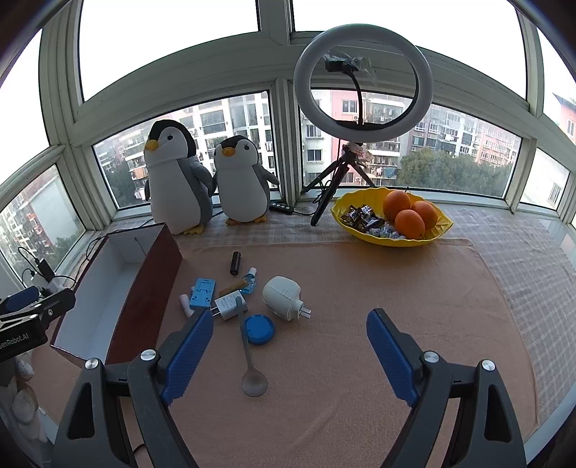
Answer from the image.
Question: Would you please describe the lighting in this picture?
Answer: The scene is brightly lit by daylight coming through the large windows.

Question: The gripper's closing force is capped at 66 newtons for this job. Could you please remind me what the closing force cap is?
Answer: 66 newtons

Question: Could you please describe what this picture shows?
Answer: A gripper with two dark jaws faces a brown-covered surface holding small objects, an open box and a yellow basket of fruit, with two toy penguins and a ring light by the windows.

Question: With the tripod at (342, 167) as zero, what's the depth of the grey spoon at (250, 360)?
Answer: around -0.174 meters

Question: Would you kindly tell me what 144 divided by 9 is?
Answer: 144 divided by 9 is 16.

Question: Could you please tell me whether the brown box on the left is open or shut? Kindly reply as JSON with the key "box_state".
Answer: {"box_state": "open"}

